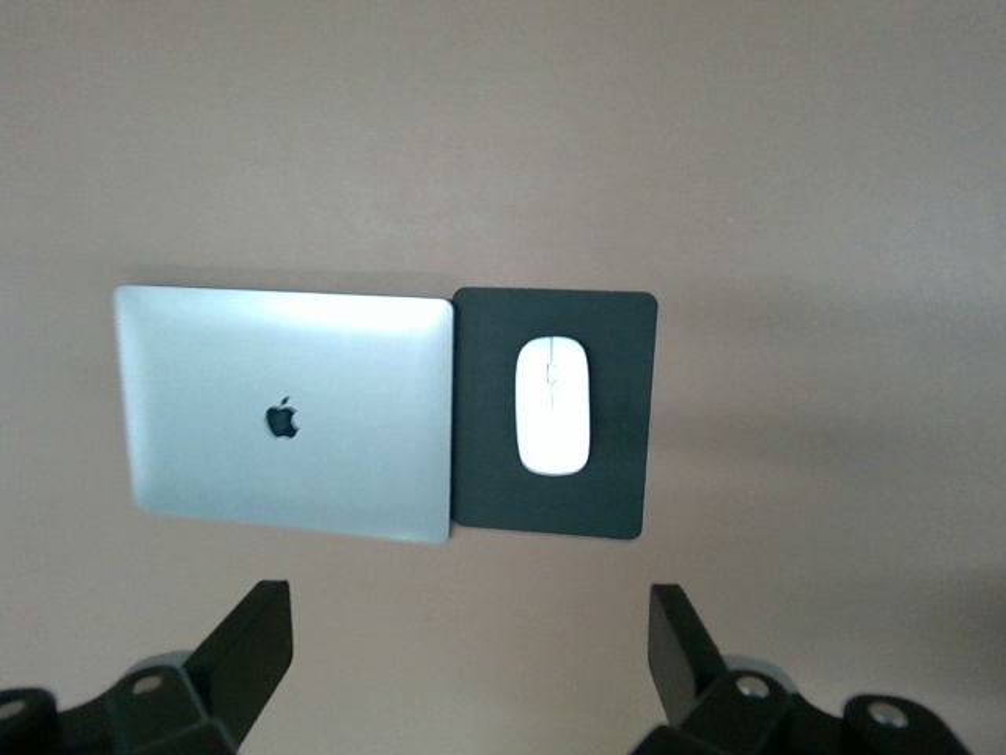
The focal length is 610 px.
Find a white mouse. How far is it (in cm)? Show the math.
Pixel: (554, 376)
Endpoints: (553, 337), (553, 475)
Size in pixels = 475 − 337 = 138 px
True size ≈ 11.3 cm
Depth = focal length × true size ÷ size in pixels = 610 × 11.3 ÷ 138 = 49.9 cm
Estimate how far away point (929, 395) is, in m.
0.461
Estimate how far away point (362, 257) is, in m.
0.498
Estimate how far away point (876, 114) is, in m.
0.430
